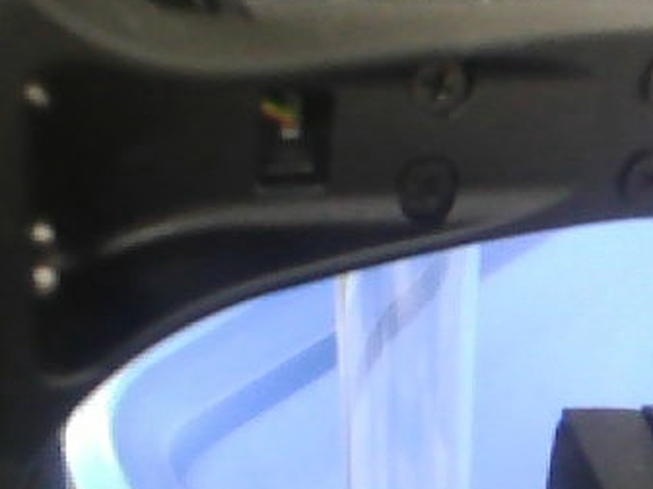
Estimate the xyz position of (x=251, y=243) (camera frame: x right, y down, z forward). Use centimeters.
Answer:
(-0.7, 0.0, 8.9)

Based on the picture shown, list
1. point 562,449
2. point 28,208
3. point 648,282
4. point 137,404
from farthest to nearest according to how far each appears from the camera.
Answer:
point 648,282 → point 137,404 → point 562,449 → point 28,208

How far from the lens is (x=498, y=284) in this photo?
35.7 cm

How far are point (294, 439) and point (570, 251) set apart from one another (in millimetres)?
125

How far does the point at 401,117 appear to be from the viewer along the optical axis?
86mm

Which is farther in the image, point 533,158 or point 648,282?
point 648,282

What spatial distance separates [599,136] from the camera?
0.091 meters

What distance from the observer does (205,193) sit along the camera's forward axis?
0.087 metres

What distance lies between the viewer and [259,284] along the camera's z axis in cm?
9.2

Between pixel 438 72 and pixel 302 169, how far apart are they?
15 mm

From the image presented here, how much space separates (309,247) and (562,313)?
0.273 meters

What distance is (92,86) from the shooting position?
0.080m

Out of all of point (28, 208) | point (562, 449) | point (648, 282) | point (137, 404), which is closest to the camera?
point (28, 208)

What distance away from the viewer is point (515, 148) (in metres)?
0.090

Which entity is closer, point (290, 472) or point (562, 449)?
point (562, 449)

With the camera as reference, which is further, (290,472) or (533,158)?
(290,472)

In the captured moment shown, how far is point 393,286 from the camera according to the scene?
131 mm

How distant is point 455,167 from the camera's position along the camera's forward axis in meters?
0.090

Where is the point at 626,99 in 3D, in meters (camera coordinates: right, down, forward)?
(0.028, -0.013, 0.090)

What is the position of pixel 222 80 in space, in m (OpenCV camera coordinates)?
(-0.009, -0.014, 0.081)

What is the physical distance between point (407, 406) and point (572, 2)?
71 millimetres

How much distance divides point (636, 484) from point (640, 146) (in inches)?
1.35
